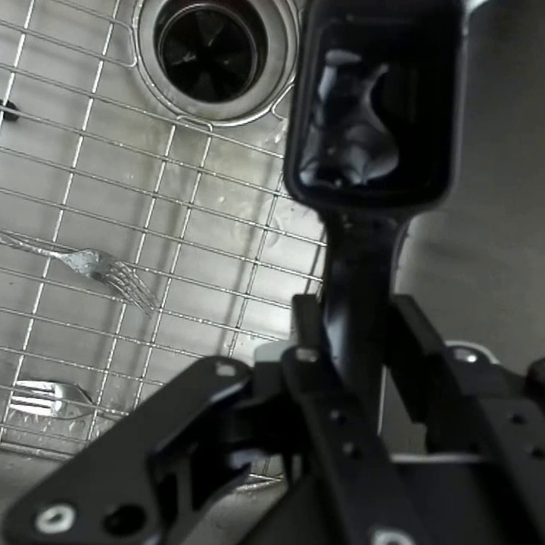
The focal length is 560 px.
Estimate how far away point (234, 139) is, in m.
0.416
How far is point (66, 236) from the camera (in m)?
0.405
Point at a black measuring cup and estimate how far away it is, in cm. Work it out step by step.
Position in the image: (378, 113)
Edges: (287, 189), (433, 206)
Size in pixels = sqrt((433 - 287)**2 + (206 - 189)**2) = 147 px
True size ~ 3.9 cm
Depth = focal length * true size / size in pixels = 560 * 3.9 / 147 = 14.9 cm
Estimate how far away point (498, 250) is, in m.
0.347
